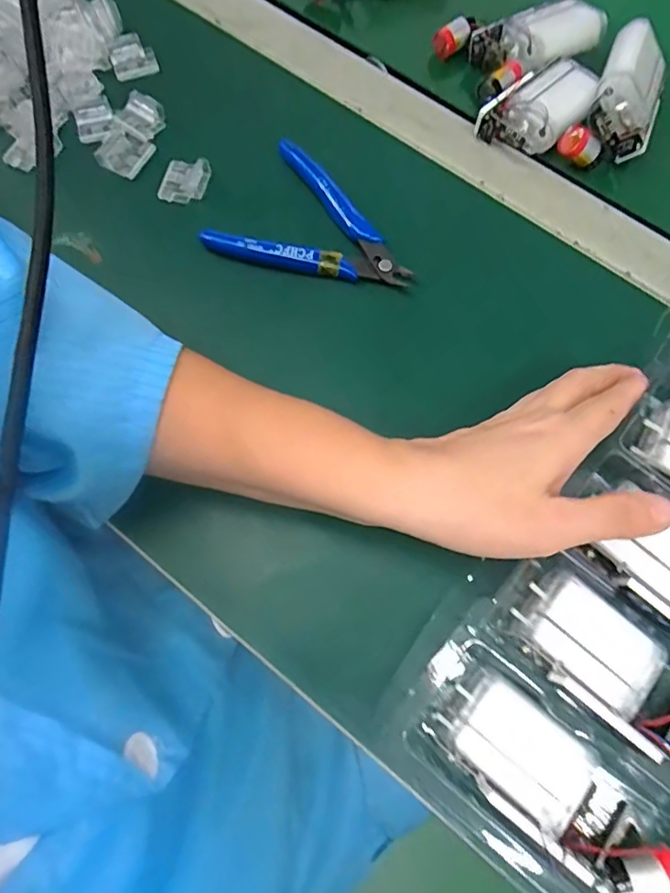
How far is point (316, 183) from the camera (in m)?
0.319
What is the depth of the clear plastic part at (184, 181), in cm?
34.2
